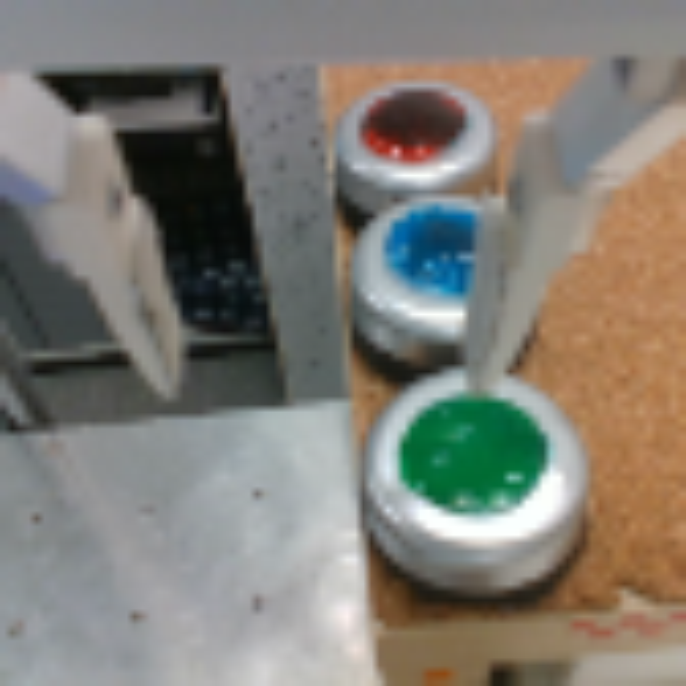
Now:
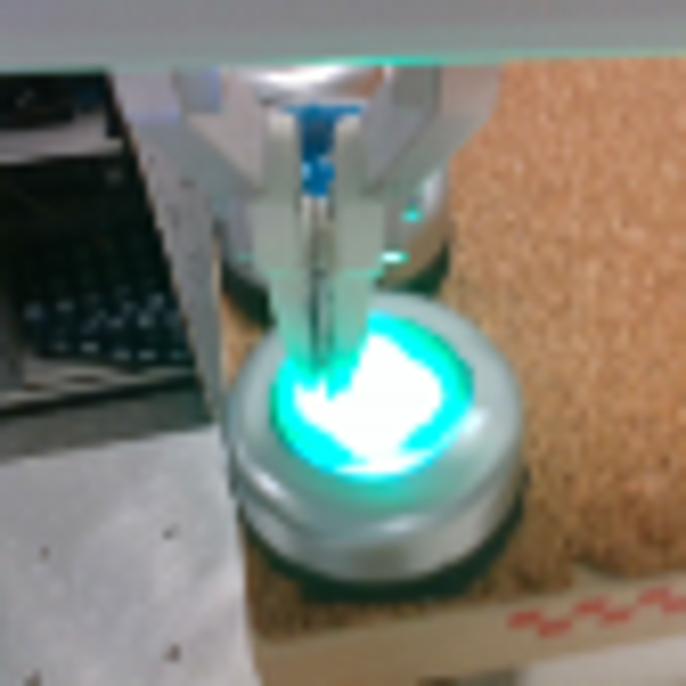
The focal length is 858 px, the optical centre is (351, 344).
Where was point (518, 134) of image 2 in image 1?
[601, 215]
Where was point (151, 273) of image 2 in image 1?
[234, 239]
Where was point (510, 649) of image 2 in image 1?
[566, 646]
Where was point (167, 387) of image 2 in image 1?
[243, 349]
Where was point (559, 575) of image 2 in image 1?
[609, 596]
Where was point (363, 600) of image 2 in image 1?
[458, 603]
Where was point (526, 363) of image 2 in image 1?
[595, 423]
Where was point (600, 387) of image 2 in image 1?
[653, 448]
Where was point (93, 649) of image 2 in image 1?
[189, 595]
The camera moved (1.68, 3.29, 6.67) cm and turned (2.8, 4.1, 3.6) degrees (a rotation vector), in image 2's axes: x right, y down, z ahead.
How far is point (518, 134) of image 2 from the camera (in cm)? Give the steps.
Match in image 1: (601, 215)
Lens distortion: small
Without the rotation = (601, 215) rotated by (-2.8, -4.1, -3.6) degrees = (527, 246)
Disparity in y = 246 - 134 = 112 px
Pixels from centre = 246 - 344 = -98 px
Depth = (focal length · move down - pixels from centre · move ahead) / disparity = (858 · 3.29 - (-98) · 6.67) / 112 = (2822.82 - (-653.66)) / 112 = 3476.48 / 112 = 31.0 cm
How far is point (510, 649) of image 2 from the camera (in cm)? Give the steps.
Match in image 1: (566, 646)
Lens distortion: small
Without the rotation = (566, 646) rotated by (-2.8, -4.1, -3.6) degrees = (525, 676)
Disparity in y = 676 - 649 = 27 px
Pixels from centre = 676 - 344 = 332 px
Depth = (focal length · move down - pixels from centre · move ahead) / disparity = (858 · 3.29 - 332 · 6.67) / 27 = (2822.82 - 2214.44) / 27 = 608.38 / 27 = 22.5 cm
